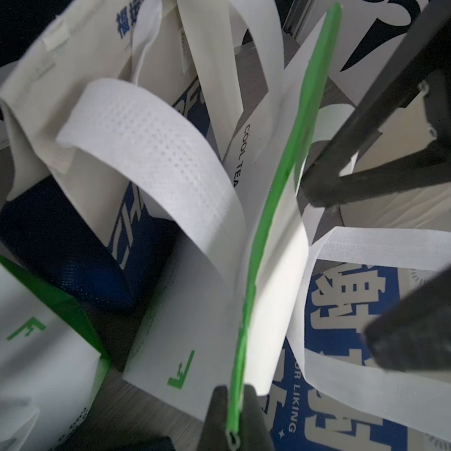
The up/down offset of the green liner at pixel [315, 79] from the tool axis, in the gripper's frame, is 9.2 centimeters up.
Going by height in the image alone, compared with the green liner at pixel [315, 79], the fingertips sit lower.
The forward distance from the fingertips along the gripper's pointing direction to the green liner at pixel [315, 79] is 7.9 centimeters.
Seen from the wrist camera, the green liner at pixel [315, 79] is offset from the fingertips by 3.8 centimeters to the right.
